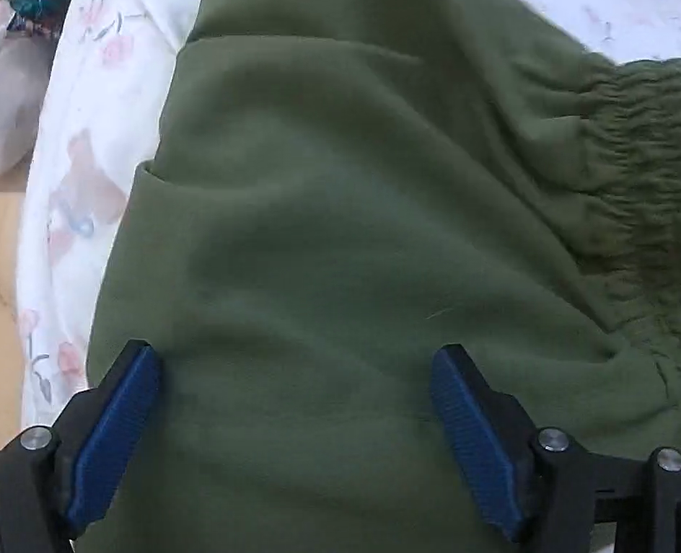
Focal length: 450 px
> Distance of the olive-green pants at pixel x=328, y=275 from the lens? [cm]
10.9 cm
